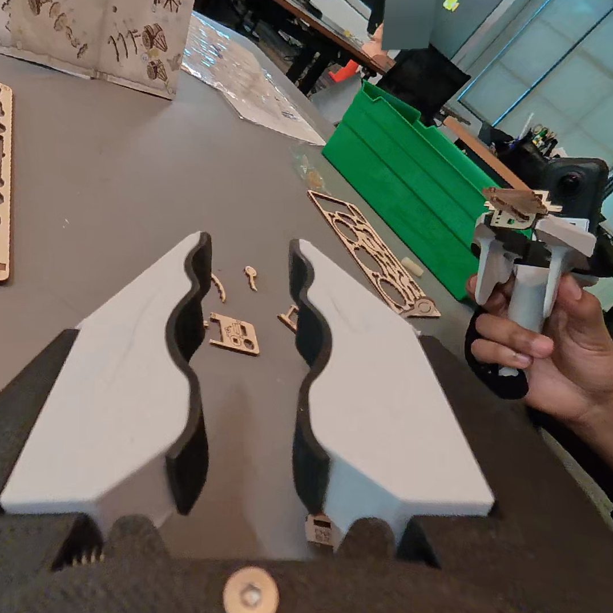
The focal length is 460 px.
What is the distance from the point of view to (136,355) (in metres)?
0.09

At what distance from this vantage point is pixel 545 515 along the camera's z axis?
68 mm

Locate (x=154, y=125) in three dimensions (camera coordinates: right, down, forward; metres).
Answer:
(-0.127, -0.150, 0.359)

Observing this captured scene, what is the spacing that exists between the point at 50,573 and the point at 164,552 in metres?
0.01

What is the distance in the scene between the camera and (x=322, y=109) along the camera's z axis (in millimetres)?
3382

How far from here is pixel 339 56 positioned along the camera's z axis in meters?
2.96

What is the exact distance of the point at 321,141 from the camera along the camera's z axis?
0.65 m

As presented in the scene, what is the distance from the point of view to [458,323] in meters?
0.51

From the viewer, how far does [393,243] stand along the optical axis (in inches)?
21.71

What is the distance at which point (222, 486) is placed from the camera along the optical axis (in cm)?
19.0

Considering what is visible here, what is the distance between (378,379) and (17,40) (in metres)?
0.33

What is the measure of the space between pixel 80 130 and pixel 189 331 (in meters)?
0.26

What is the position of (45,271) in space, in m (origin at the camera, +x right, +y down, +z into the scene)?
(-0.120, -0.016, 0.198)

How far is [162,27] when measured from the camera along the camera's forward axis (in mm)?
375

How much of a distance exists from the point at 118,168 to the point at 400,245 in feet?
1.19

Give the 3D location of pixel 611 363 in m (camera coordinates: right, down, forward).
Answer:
(0.216, 0.039, 0.360)
